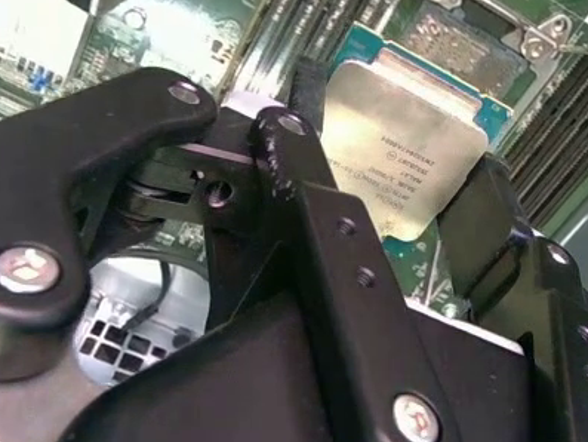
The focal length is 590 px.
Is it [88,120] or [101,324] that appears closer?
[88,120]

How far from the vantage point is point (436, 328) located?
87 mm

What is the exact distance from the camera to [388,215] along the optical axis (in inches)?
6.01

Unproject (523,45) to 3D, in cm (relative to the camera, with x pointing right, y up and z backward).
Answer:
(9.3, 7.1, -22.5)

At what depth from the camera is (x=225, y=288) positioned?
0.104m

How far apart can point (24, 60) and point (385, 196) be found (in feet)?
0.593

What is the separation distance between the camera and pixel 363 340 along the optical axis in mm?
68

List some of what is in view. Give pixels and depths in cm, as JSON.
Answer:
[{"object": "cpu", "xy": [402, 147], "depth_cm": 14.1}]

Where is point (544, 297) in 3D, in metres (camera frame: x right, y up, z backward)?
(0.043, -0.013, -0.099)

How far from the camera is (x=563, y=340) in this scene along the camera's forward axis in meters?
0.087

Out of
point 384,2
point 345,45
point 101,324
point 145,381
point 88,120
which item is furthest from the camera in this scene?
point 101,324

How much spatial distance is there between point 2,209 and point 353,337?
4.1 cm

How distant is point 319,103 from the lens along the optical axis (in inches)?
4.91

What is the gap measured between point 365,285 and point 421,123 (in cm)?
6.9

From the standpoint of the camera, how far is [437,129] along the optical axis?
137mm

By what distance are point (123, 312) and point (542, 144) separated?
24.0 centimetres

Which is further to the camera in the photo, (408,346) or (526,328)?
(526,328)

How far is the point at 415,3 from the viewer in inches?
8.72
